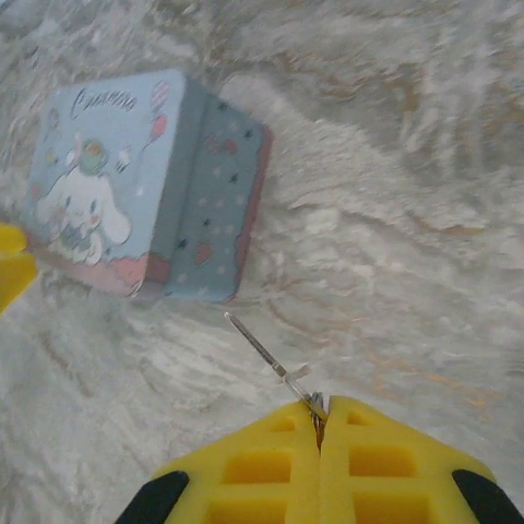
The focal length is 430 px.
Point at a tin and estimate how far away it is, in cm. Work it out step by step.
Pixel: (128, 175)
Opposite edges: (119, 294), (171, 68)
Apparent size = √((171 − 119)² + (294 − 68)²) = 232 px
True size ≈ 12.8 cm
Depth = focal length × true size / apparent size = 430 × 12.8 / 232 = 23.7 cm
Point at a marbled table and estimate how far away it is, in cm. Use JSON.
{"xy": [455, 218], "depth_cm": 21.0}
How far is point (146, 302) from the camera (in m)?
0.342
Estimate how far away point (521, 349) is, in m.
0.185
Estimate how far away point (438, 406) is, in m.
0.202
